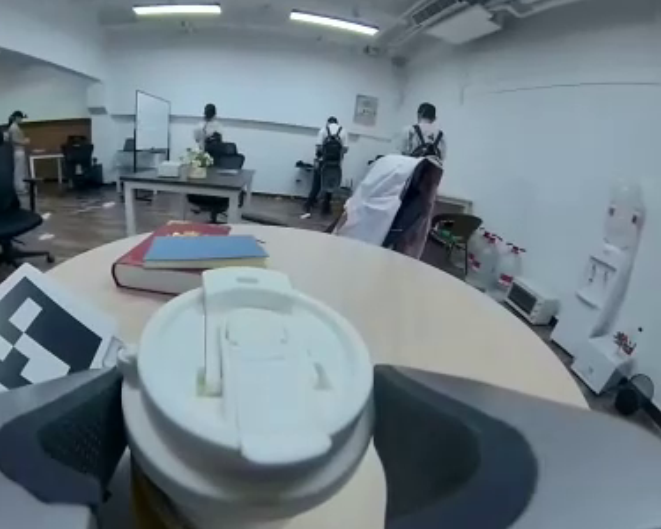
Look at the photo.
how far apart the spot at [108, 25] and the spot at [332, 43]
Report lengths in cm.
430 cm
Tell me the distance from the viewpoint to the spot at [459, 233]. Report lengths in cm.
300 cm
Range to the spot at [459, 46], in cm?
337 cm
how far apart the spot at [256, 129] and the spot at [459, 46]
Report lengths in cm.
372 cm
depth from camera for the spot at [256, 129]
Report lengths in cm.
449 cm
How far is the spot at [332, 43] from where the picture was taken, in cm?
414 cm
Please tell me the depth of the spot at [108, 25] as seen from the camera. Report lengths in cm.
254 cm
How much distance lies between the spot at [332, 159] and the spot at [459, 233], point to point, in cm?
188 cm
